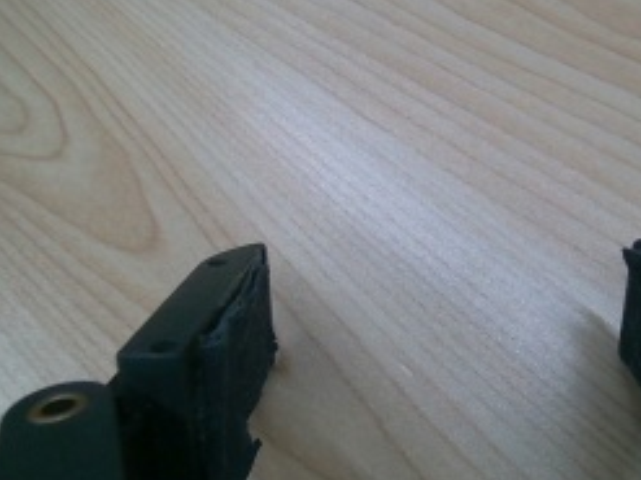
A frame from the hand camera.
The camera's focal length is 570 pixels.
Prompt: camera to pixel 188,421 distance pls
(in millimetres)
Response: ~65 millimetres

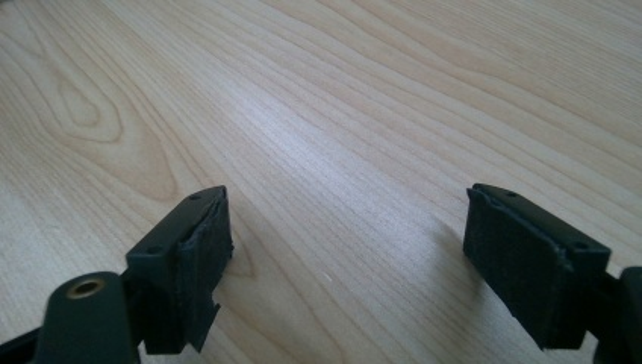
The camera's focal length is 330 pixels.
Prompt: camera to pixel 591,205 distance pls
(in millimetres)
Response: ~112 millimetres

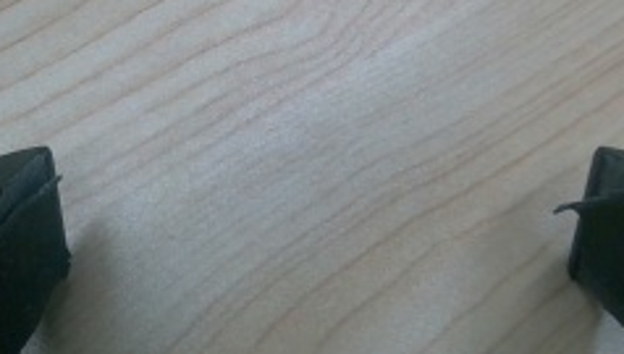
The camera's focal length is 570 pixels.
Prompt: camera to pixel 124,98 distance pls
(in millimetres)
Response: ~108 millimetres

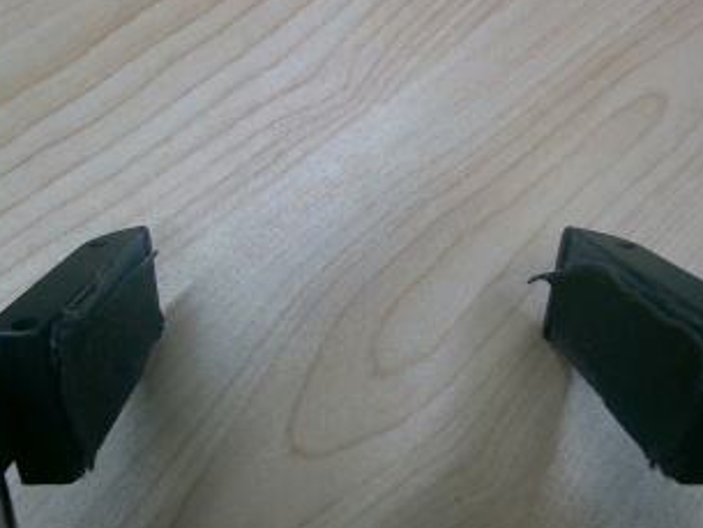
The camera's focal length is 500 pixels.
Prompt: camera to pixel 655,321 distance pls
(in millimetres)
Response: ~69 millimetres

